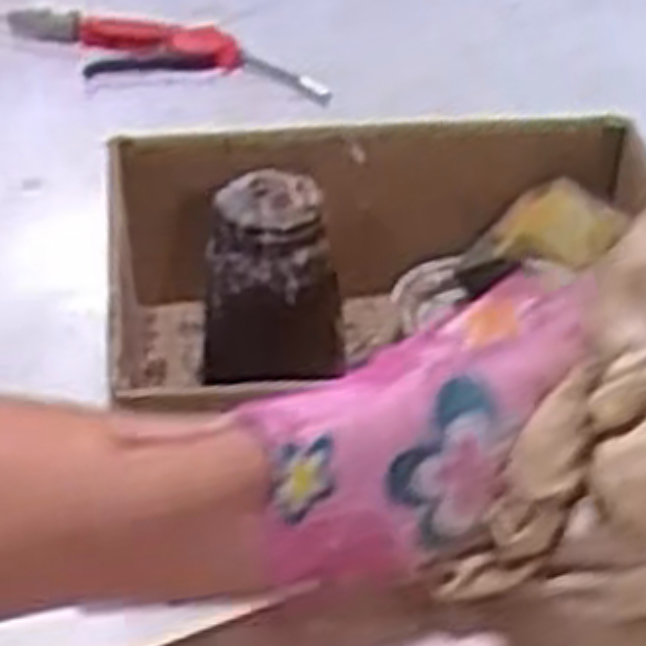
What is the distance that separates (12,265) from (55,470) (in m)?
0.671

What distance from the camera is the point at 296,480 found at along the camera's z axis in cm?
40.2

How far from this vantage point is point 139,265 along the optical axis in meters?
0.933

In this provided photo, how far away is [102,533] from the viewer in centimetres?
41.1

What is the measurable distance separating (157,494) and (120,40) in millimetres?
888

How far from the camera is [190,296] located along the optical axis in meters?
0.941

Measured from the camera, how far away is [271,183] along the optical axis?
0.757 m

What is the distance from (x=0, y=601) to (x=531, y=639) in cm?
14.9

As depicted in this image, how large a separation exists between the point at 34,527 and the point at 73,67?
0.875 meters

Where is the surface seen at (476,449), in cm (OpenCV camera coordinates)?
(4.2, 3.5, 41.0)

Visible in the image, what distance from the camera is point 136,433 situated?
0.424 metres

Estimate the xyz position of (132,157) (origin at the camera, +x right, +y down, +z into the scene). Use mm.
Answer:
(-113, -98, 891)

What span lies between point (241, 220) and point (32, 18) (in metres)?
0.624

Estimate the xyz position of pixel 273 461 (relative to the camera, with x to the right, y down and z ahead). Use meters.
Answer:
(-0.013, 0.037, 0.404)

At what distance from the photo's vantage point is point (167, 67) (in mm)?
1223

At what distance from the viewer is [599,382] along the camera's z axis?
394 millimetres

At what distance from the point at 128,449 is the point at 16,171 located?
2.408ft

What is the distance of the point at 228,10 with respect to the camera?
4.317 feet
